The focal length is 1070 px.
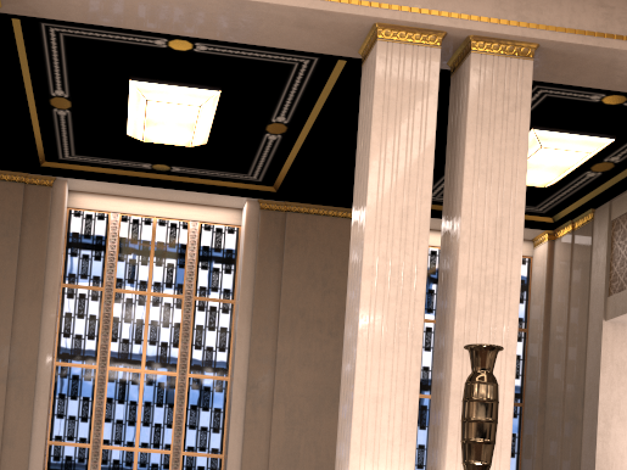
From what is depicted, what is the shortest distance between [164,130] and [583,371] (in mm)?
7574

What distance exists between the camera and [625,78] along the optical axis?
13.1 m

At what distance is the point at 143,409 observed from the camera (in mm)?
17850

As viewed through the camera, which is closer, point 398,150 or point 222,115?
point 398,150

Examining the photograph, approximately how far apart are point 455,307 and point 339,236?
7.13 metres

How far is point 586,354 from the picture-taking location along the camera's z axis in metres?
17.4

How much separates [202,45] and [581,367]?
27.0 feet

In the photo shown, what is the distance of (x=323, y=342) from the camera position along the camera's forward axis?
1805cm

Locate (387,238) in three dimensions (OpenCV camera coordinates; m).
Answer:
(0.78, 0.04, 11.58)

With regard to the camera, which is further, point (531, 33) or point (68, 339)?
point (68, 339)

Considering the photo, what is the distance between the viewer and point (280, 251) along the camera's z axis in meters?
18.3

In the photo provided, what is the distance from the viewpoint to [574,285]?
18214mm

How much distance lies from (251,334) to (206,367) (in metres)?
1.05

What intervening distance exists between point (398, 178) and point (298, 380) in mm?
6832

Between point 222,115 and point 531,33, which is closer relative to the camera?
point 531,33

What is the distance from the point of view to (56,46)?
13428 millimetres

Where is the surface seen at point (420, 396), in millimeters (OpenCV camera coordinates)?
(1889, 2800, 18793)

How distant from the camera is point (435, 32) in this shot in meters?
12.2

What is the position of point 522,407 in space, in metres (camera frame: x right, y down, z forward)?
(3.73, 3.04, 19.11)

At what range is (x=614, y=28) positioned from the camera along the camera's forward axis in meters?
12.4

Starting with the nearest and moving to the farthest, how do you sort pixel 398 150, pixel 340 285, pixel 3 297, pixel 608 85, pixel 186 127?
pixel 398 150 < pixel 608 85 < pixel 186 127 < pixel 3 297 < pixel 340 285

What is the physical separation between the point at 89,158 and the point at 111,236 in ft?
5.38

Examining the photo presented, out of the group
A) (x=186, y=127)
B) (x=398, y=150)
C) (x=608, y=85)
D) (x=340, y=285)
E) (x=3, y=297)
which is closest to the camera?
(x=398, y=150)
